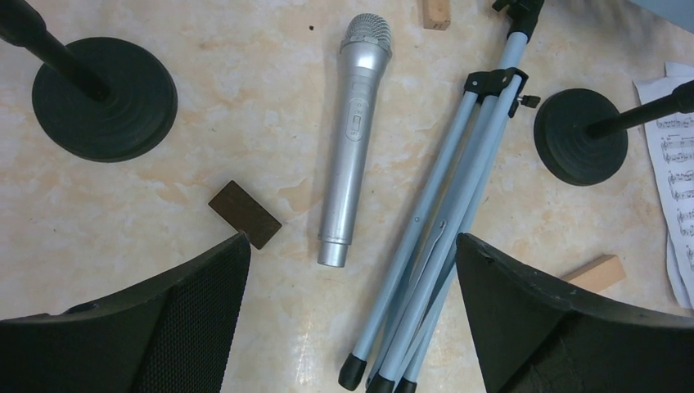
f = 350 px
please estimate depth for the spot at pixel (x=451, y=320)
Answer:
13.4 in
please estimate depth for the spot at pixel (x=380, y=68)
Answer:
12.8 in
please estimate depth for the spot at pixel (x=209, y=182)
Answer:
12.5 in
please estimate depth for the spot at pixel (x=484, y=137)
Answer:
12.6 in
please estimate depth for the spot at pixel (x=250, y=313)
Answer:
12.2 in
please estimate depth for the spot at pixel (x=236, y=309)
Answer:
5.2 in
